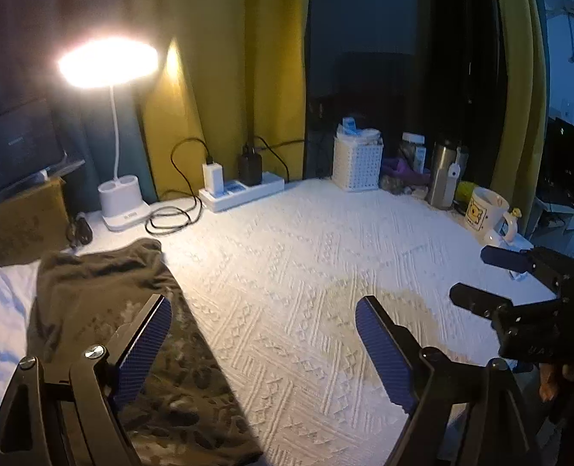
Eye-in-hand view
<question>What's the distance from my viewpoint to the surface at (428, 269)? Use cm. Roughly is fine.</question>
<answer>approx. 39 cm</answer>
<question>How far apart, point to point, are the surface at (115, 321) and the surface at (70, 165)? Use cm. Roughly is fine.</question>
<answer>approx. 32 cm</answer>
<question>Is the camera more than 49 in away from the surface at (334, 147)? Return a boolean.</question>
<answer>false</answer>
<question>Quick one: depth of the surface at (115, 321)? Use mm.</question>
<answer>approx. 239 mm</answer>
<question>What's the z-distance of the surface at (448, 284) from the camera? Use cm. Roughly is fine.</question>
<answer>approx. 36 cm</answer>
